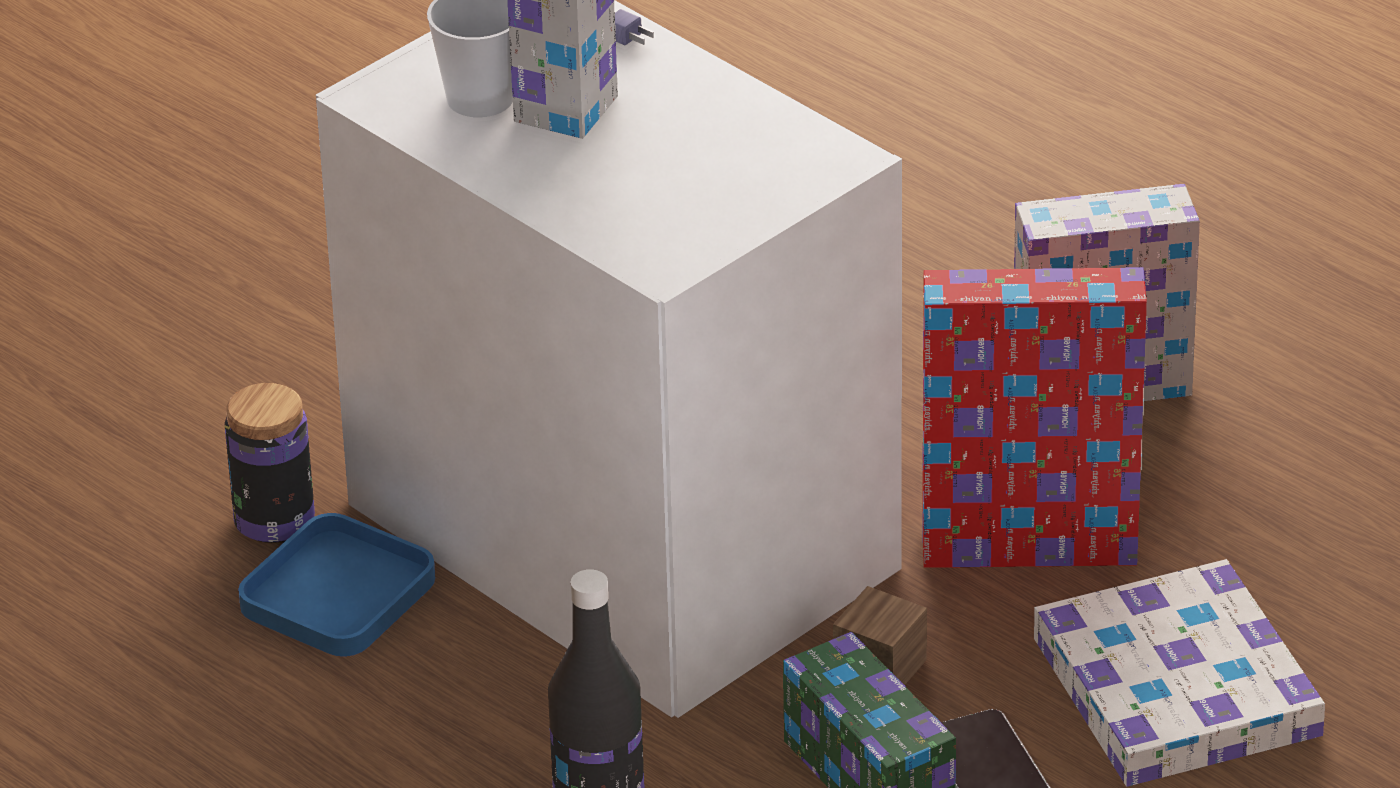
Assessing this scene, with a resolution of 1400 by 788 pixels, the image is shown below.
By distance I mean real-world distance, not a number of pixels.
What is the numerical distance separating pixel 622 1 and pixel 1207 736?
4.247 ft

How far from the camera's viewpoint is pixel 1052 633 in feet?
15.304

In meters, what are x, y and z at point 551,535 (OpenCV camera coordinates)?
(-0.129, 0.123, 4.654)

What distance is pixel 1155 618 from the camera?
467.7 cm

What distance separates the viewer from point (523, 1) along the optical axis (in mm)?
4493

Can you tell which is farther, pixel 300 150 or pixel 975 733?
pixel 300 150

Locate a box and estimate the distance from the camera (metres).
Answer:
(1032, 416), 4.690 metres

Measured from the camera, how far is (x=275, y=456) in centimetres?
477.8

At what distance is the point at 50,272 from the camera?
5177 millimetres

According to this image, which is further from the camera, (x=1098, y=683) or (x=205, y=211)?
(x=205, y=211)

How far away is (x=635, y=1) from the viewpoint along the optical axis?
5524mm

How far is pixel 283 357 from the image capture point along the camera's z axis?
5.062 meters

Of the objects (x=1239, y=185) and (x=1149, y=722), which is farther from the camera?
(x=1239, y=185)

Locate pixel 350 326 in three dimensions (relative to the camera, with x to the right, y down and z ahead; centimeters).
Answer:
(-30.9, -6.0, 474.1)

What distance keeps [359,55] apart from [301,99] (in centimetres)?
9.4

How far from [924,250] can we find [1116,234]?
35.6 centimetres

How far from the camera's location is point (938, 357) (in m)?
4.651

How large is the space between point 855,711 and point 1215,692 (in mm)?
325
